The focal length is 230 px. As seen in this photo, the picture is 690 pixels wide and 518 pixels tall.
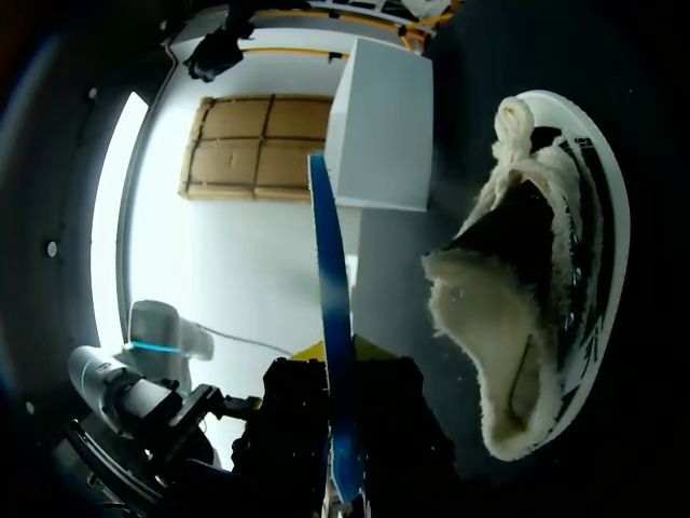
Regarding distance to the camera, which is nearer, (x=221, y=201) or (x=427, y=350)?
(x=427, y=350)

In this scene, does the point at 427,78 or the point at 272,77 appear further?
the point at 272,77

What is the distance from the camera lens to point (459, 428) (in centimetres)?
18.2

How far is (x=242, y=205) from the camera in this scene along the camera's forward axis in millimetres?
1433

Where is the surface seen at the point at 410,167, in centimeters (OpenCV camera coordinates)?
(9.7, -13.2, 31.5)

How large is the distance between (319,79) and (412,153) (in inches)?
66.61

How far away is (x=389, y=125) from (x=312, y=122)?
51.96 inches

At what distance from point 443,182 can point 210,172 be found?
151.5 centimetres

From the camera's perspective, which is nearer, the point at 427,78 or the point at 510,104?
the point at 510,104

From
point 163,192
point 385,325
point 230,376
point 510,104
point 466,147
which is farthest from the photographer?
point 230,376

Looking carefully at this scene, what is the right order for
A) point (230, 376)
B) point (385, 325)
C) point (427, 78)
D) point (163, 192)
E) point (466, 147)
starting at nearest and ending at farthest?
point (466, 147)
point (427, 78)
point (385, 325)
point (163, 192)
point (230, 376)

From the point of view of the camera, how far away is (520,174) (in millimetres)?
80

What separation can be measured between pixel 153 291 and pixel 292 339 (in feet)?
3.920

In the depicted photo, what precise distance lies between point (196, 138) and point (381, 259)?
1589 millimetres

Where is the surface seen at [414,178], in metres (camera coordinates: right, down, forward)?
(0.104, -0.117, 0.320)

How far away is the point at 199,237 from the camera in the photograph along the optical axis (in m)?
1.387

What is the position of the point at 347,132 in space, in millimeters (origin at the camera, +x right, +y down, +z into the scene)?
(3, -173, 287)

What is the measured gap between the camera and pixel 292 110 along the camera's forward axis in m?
1.340

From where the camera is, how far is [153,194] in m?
1.269

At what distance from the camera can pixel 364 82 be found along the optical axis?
0.890 feet

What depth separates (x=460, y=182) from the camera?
0.248 m

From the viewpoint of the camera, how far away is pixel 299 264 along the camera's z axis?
60.47 inches

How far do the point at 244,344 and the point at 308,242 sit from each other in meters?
0.904
